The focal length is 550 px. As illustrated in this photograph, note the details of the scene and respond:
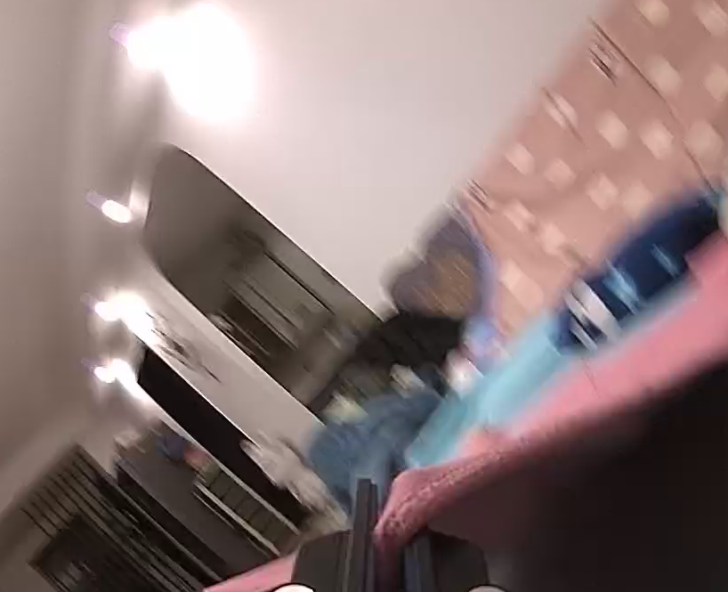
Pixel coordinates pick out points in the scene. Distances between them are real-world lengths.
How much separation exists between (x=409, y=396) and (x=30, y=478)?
4.347 metres

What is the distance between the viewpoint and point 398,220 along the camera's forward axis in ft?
6.818

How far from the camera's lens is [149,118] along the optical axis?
8.728 ft

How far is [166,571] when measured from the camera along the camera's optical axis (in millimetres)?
4577

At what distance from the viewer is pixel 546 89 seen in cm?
142.5

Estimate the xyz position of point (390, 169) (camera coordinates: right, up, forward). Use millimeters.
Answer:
(94, 467, 1981)

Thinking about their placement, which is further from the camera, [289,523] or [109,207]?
[289,523]

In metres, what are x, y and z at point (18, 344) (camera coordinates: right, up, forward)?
(-2.498, -0.284, 3.369)

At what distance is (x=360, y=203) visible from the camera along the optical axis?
215.3cm

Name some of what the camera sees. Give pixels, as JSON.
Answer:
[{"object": "pink garment", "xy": [678, 341]}]

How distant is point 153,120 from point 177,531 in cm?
356.2

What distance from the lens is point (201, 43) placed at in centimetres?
219.6

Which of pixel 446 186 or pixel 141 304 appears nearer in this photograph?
pixel 446 186

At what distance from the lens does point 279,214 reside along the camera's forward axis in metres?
2.481

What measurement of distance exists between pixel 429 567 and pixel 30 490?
5.532 metres

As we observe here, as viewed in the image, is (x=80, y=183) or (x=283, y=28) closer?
(x=283, y=28)

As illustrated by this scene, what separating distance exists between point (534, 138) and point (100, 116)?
2180 mm

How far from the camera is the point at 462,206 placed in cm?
174.3
